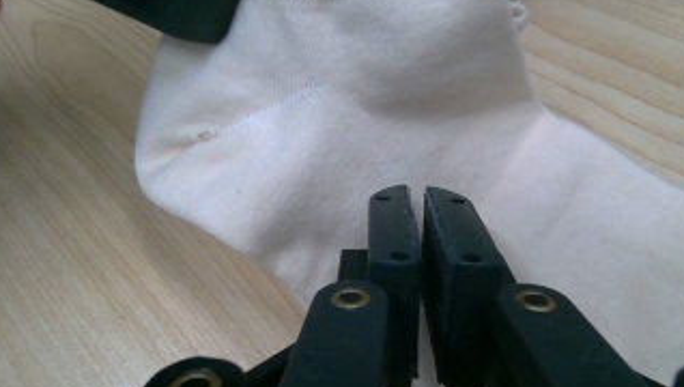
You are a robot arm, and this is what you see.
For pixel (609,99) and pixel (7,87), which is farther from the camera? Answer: pixel (7,87)
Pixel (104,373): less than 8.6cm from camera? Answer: nope
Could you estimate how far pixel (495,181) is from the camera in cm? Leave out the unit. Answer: 11.4
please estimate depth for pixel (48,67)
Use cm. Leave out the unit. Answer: 19.3
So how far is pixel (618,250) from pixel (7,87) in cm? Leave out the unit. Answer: 21.6
